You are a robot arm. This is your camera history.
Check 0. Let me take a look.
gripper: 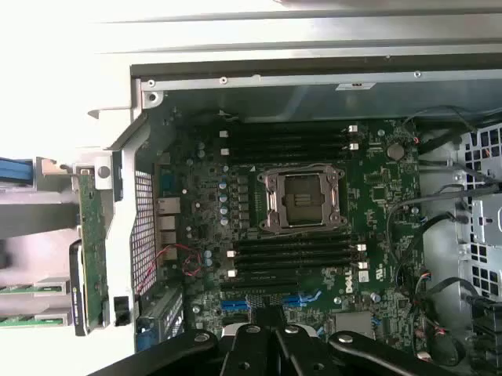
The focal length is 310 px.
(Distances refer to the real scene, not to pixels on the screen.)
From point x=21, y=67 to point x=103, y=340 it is 350mm.
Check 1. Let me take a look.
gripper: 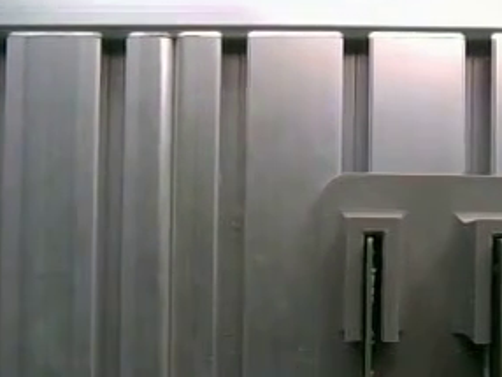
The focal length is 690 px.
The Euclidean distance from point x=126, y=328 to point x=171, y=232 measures 34mm.
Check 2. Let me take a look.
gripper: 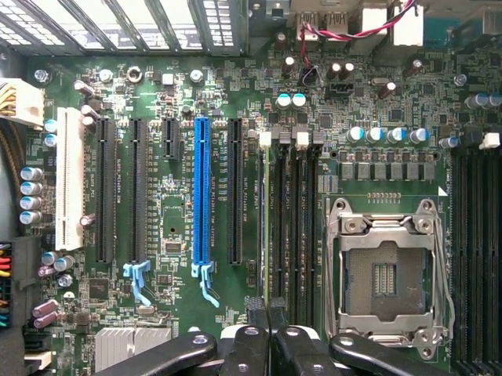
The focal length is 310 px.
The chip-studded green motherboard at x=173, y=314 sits 199mm from the camera.
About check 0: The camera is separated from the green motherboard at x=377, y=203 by 365mm.
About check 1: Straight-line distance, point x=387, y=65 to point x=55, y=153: 112mm.
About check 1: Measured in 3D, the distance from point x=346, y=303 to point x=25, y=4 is 146mm.
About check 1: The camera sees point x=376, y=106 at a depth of 223mm.
